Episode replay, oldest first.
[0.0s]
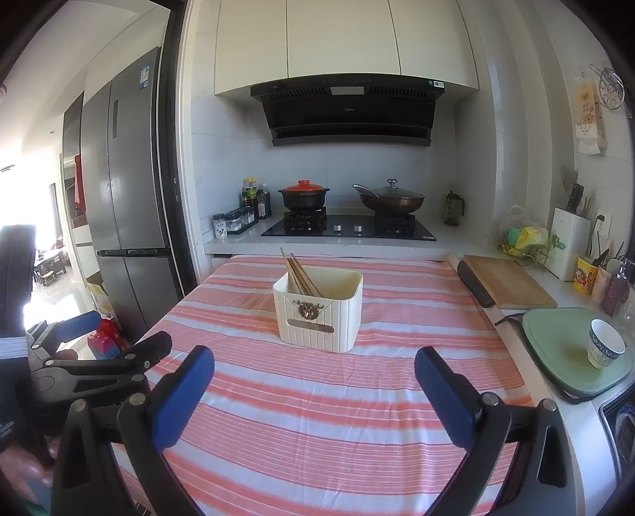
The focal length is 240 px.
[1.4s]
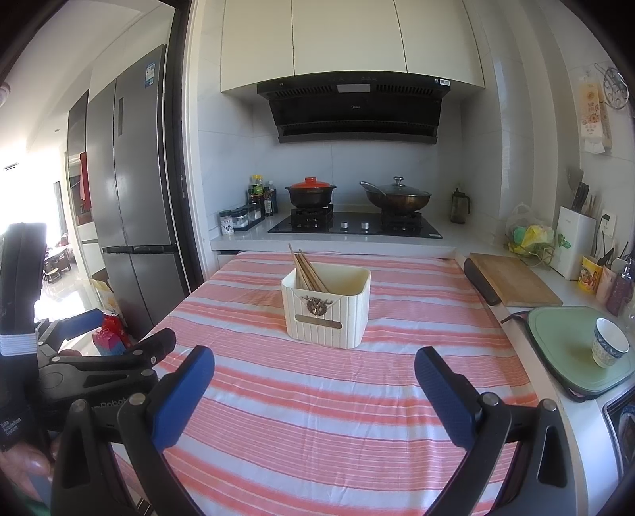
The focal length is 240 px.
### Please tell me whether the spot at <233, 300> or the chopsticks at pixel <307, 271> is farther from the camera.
the spot at <233, 300>

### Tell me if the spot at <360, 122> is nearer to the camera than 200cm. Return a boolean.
true

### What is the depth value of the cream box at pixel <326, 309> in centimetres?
44.1cm

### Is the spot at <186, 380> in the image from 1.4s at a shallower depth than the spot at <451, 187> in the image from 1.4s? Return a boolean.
true

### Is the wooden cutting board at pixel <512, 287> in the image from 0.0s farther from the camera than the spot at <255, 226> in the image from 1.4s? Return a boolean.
false

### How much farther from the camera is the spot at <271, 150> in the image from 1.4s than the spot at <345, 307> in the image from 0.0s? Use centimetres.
92.7cm

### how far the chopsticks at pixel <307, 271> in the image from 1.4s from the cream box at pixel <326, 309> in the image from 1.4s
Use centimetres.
12.5cm

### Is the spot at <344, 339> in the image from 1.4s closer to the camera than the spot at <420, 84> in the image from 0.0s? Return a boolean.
true

